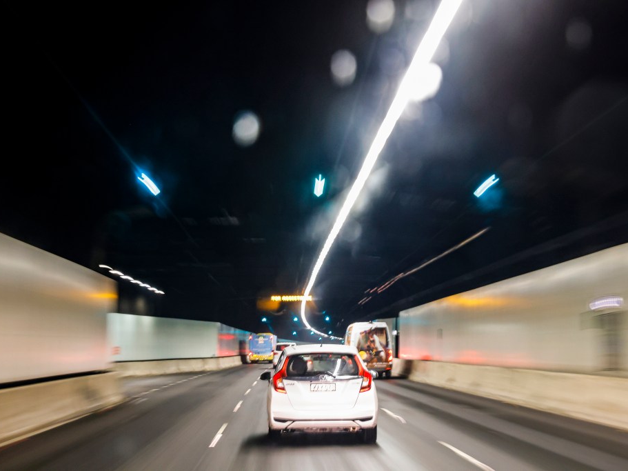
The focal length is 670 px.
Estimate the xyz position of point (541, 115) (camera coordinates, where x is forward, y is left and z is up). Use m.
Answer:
(13.44, -4.59, 2.42)

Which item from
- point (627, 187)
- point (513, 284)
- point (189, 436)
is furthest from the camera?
point (513, 284)

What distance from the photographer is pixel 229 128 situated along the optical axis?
545 inches

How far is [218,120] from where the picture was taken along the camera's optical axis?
43.8 feet

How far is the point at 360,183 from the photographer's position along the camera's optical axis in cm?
1836

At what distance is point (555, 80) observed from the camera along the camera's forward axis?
1169 cm

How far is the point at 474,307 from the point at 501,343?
3694 mm

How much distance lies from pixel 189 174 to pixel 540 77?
9.19 meters

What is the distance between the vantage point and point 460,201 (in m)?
21.0

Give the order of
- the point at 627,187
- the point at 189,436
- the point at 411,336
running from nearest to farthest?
1. the point at 189,436
2. the point at 627,187
3. the point at 411,336

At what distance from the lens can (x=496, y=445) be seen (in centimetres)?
1142

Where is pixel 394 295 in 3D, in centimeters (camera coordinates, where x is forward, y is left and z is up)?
(5324, -643, -478)

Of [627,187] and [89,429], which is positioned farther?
[627,187]

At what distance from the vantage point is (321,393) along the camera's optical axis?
11.2m

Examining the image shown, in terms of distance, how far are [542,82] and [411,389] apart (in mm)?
17437

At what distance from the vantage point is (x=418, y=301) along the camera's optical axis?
52781mm

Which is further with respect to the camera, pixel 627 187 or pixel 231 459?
pixel 627 187

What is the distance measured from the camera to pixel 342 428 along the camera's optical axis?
1108 cm

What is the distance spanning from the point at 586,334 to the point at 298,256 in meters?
16.7

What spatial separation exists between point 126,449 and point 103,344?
1082 centimetres

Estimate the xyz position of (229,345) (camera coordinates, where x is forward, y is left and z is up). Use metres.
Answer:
(63.41, 8.03, -10.38)

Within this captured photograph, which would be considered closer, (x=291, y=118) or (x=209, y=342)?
(x=291, y=118)

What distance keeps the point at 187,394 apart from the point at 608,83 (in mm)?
17548
